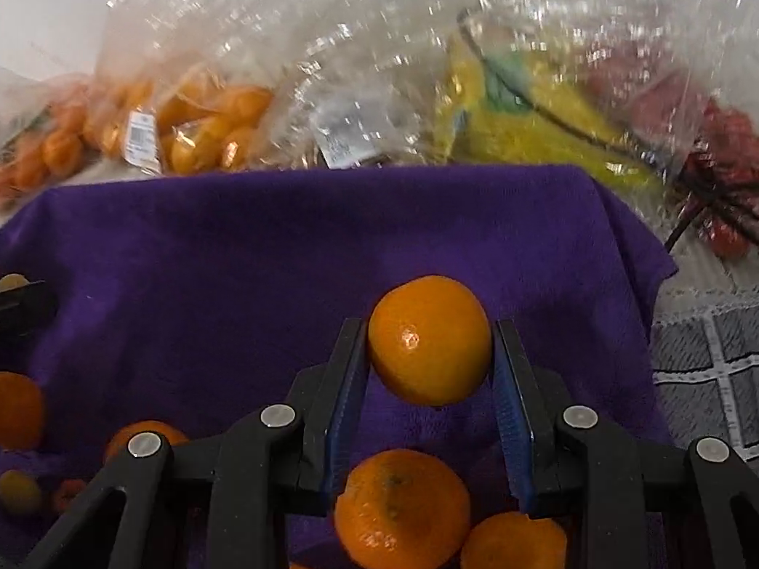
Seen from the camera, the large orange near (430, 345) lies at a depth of 0.103 meters.
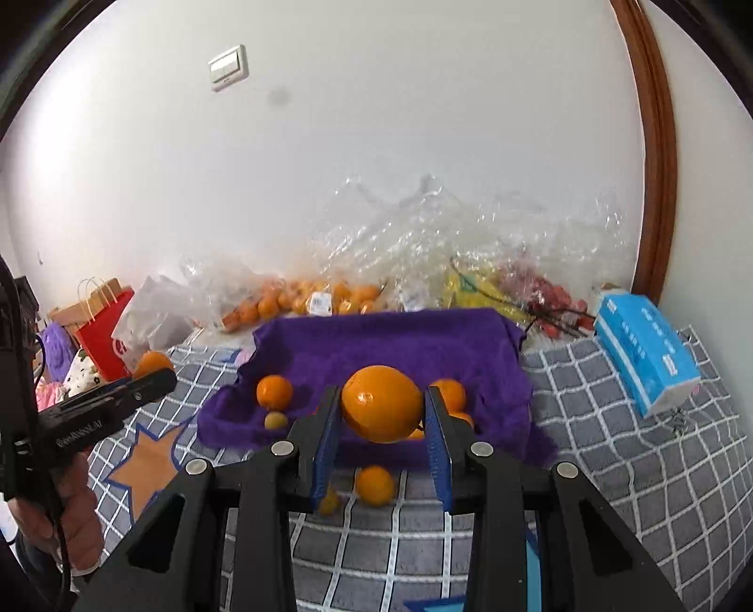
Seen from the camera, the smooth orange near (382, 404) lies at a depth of 0.103 meters.
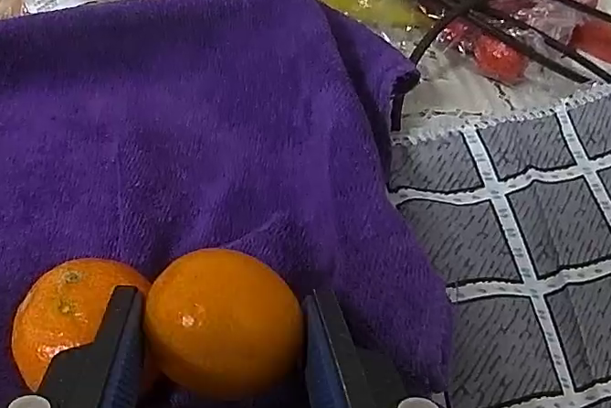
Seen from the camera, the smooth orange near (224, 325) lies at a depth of 0.101 meters.
